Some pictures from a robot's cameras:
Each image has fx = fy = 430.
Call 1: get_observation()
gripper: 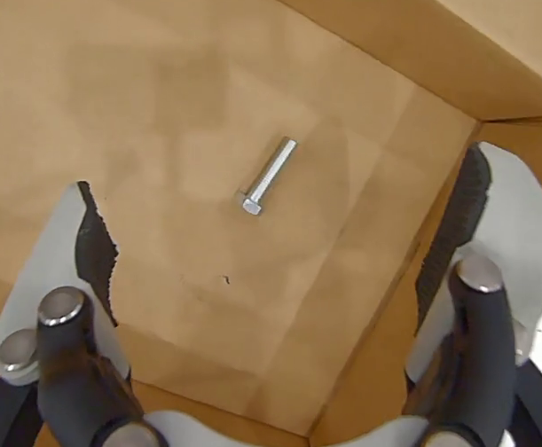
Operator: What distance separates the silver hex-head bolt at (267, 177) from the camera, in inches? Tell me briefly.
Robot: It's roughly 8.1 in from the lens.
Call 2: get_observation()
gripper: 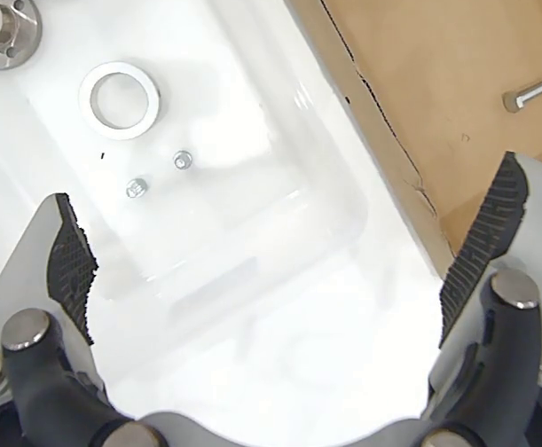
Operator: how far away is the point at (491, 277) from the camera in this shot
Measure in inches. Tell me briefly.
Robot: 3.2 in or so.
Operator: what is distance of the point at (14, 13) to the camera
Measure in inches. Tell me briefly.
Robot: About 9.8 in from the camera.
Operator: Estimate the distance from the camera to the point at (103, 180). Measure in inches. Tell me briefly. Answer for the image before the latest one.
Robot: The point at (103, 180) sits about 8.1 in away.
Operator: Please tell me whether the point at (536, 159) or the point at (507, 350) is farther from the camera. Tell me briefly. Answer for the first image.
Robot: That's the point at (536, 159).
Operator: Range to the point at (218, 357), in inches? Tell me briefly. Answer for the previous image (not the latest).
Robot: The depth is 9.3 in.
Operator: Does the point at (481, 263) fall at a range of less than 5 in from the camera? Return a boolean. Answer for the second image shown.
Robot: true
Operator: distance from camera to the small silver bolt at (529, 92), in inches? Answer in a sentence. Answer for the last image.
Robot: The camera is 11.8 in from the small silver bolt at (529, 92).
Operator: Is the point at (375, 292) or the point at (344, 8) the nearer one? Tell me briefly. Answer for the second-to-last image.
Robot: Should be the point at (344, 8).
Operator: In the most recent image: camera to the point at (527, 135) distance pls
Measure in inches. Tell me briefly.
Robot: 12.4 in.
